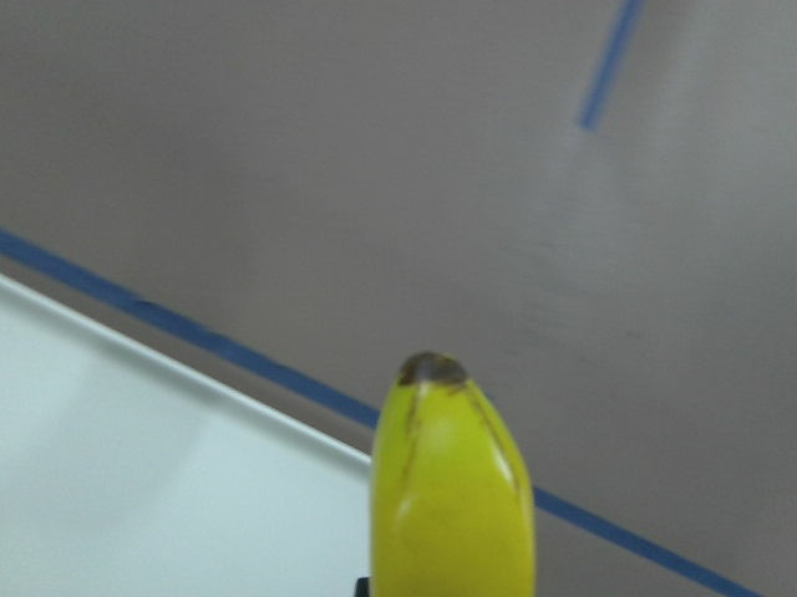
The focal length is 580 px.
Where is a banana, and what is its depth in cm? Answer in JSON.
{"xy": [452, 506], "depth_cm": 11.6}
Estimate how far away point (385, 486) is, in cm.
12.4
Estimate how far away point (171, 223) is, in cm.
26.3
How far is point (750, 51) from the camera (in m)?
0.383
